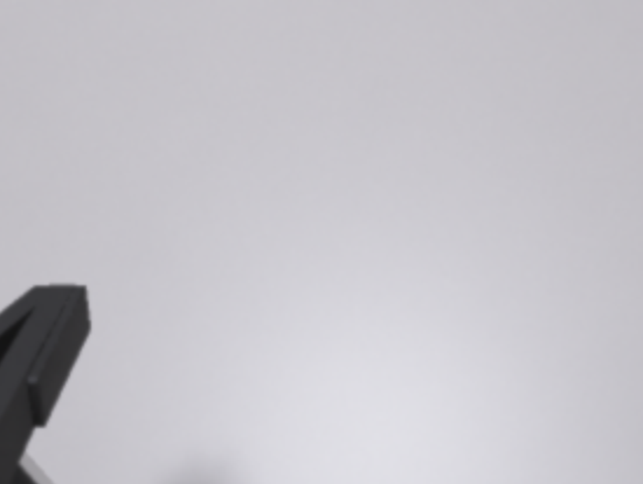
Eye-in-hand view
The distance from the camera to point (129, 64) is 21.1 cm.
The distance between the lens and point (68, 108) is 20.9 cm.
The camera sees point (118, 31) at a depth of 21.5 cm.
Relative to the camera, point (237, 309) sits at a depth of 18.5 cm.
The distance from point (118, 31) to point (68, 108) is 1.8 cm.
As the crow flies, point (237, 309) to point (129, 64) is 5.4 cm.
